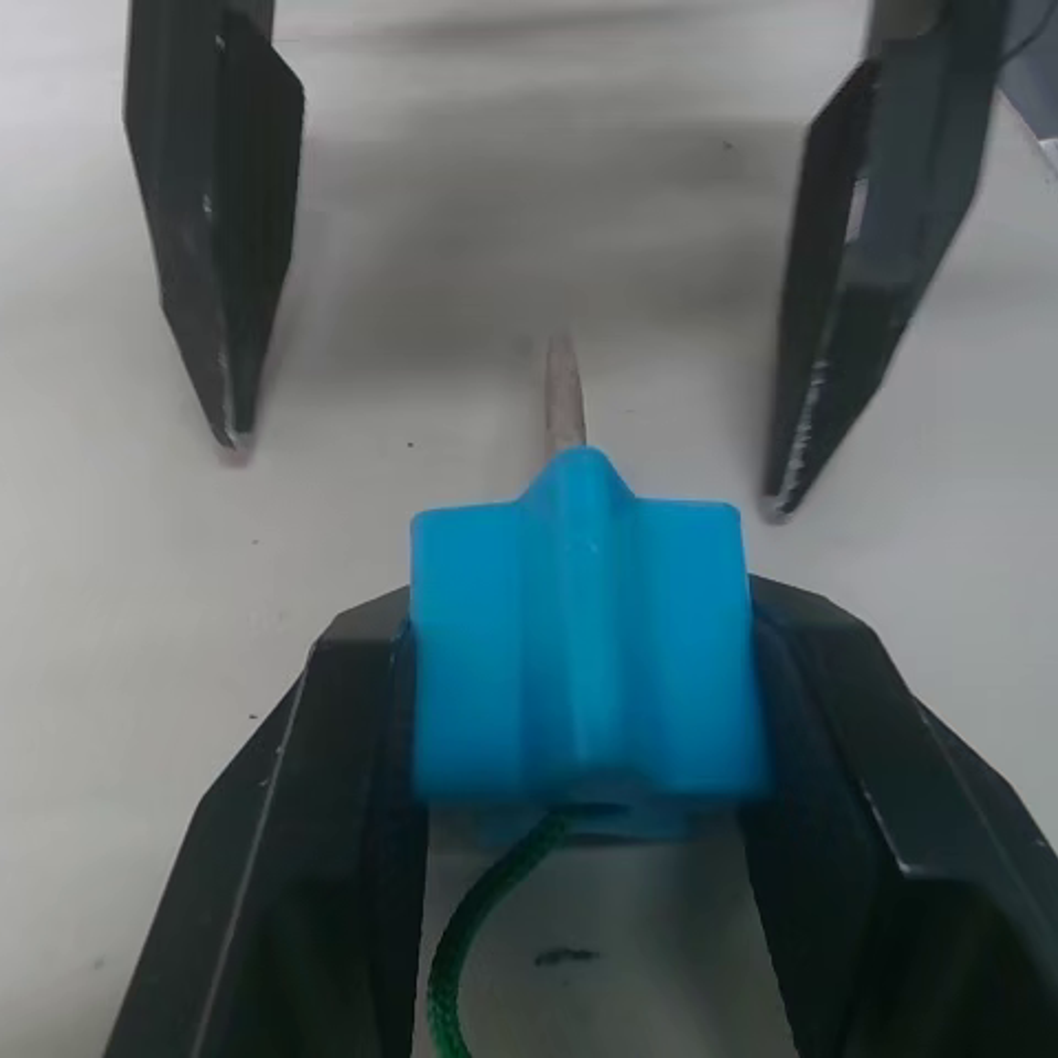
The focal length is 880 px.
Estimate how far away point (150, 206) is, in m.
0.10
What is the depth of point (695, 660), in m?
0.07
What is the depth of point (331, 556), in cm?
10.4
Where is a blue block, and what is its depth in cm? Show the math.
Pixel: (585, 618)
Edges: (583, 448), (592, 805)
Span in pixels = sqrt((592 - 583)^2 + (805 - 448)^2) = 357 px
Real span: about 3.1 cm
Distance from the camera = focal length * real span / span in pixels = 880 * 3.1 / 357 = 7.6 cm
